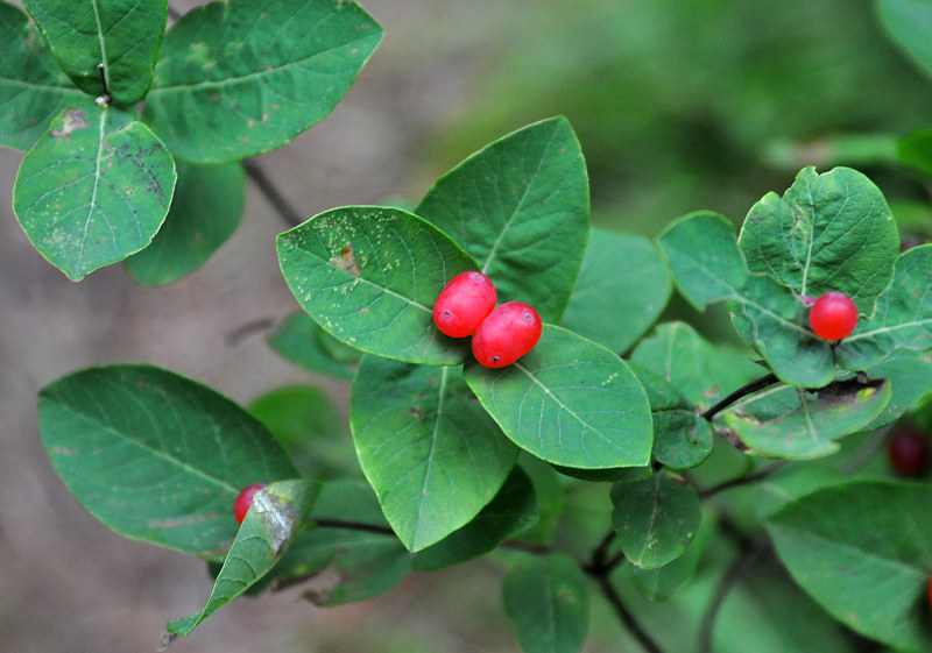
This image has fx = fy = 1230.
| the pair of red berries located at 486,320 depth (from camera) | 16cm |
| the spot at pixel 241,32 distance to camera | 18cm |
| measured depth of the ripe red fruit located at 507,334 | 16cm |
